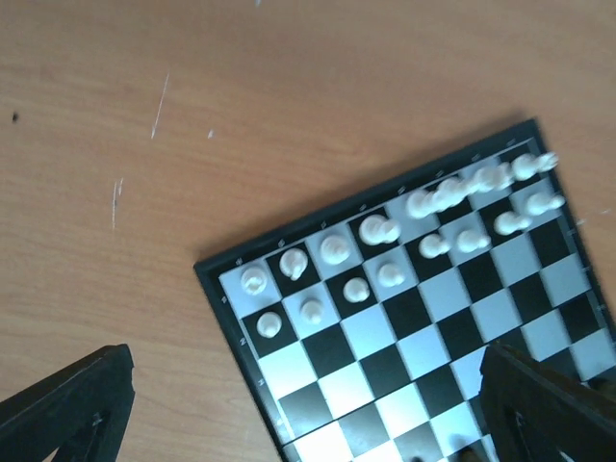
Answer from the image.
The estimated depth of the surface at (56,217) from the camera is 0.26 m.
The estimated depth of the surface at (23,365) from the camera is 0.26 m.
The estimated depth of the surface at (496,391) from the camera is 0.09 m.
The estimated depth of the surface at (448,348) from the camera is 0.28 m.
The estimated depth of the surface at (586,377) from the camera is 0.29 m.
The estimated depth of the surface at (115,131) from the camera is 0.27 m.
